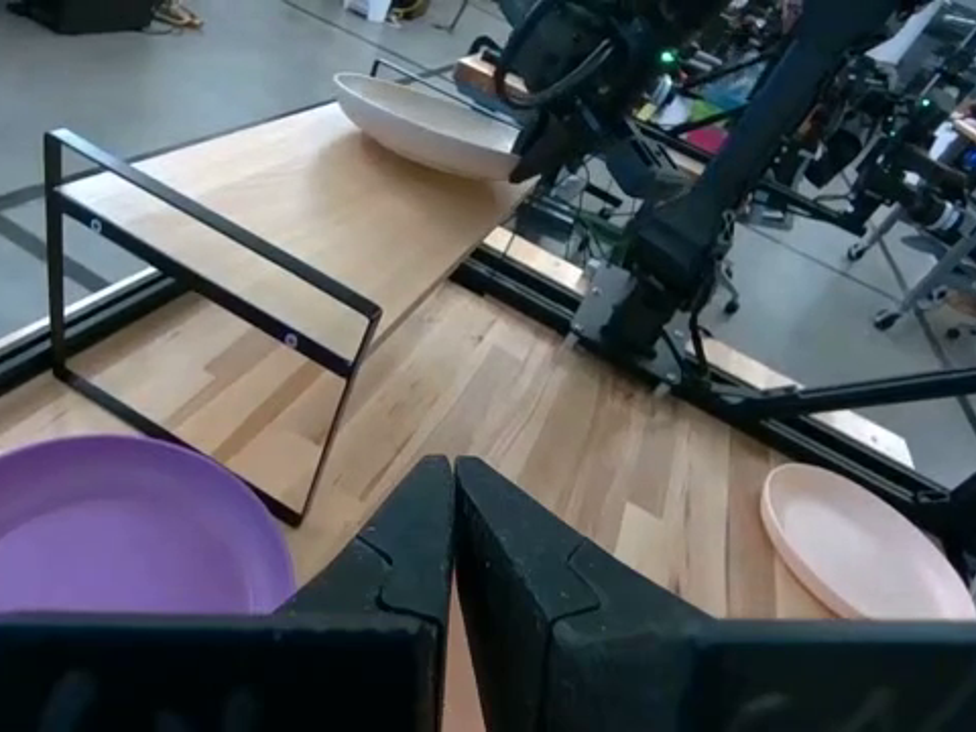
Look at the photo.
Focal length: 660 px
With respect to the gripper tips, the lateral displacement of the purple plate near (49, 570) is 19.6 cm left.
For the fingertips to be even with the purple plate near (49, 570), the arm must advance 19.3 cm.
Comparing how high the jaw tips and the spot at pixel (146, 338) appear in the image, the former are lower.
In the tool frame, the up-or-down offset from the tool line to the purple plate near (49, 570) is 16.2 cm down.
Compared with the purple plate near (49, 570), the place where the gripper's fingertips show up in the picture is higher.
